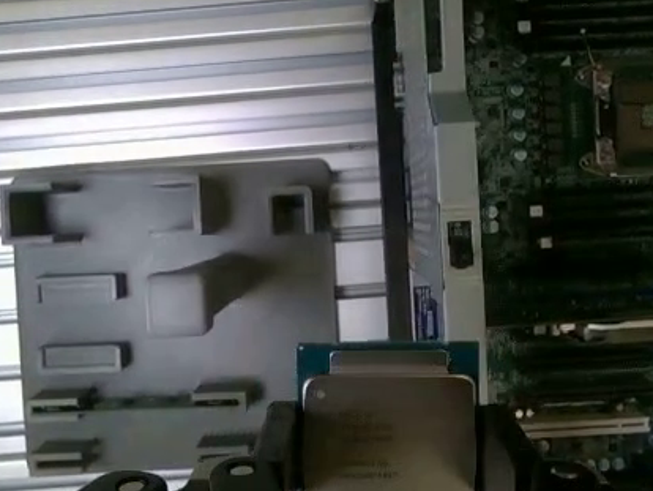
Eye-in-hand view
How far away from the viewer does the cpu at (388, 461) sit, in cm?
13.8
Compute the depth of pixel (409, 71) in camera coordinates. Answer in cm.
33.2
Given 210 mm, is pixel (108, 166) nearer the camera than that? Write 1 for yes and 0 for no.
0
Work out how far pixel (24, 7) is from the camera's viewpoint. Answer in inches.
16.7
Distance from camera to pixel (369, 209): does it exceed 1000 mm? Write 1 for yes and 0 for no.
0
